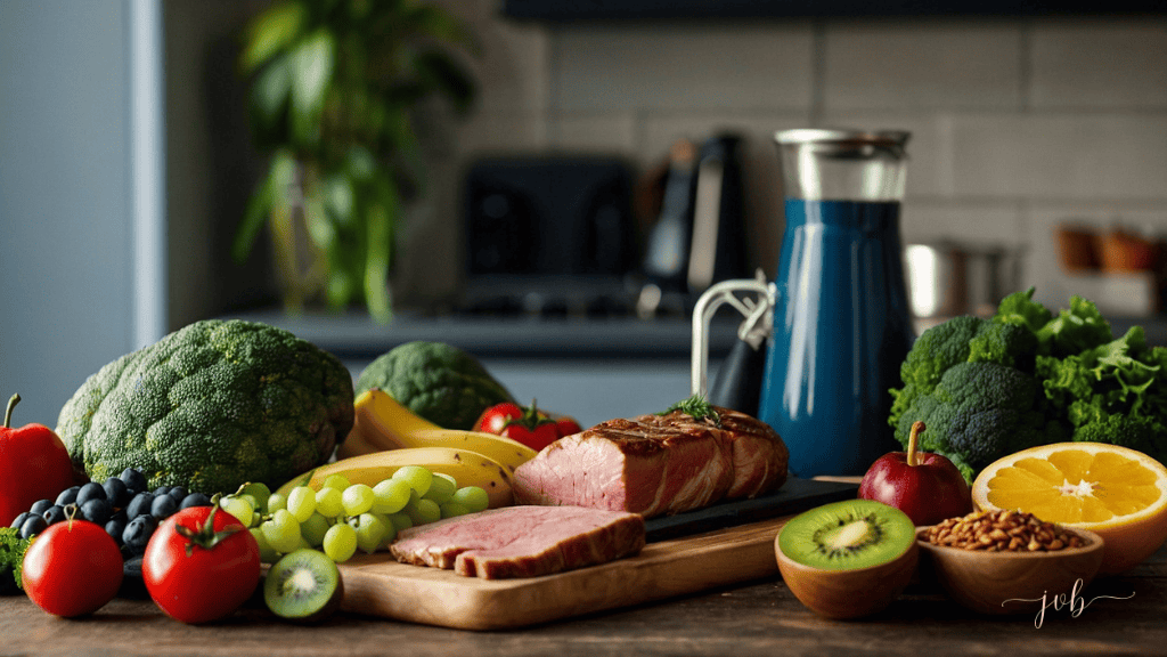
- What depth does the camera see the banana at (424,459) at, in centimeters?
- 102.7 centimeters.
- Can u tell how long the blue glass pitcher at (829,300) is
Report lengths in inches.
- My estimate is 9.2 inches.
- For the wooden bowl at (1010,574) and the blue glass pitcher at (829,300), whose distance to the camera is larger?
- The blue glass pitcher is more distant.
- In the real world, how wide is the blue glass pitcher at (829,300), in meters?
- Looks like 0.136 meters.
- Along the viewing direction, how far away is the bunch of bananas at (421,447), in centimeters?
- I'd say 108.4 centimeters.
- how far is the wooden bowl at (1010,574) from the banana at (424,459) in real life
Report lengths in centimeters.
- roughly 36.1 centimeters
